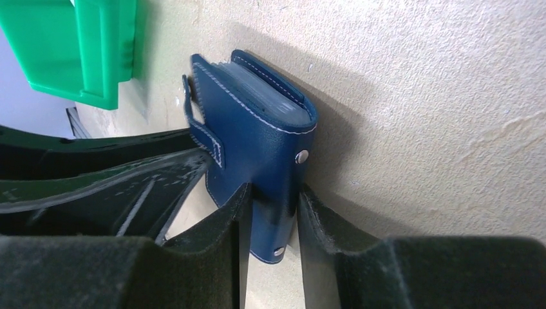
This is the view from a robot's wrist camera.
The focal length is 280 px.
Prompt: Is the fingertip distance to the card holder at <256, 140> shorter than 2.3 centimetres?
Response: no

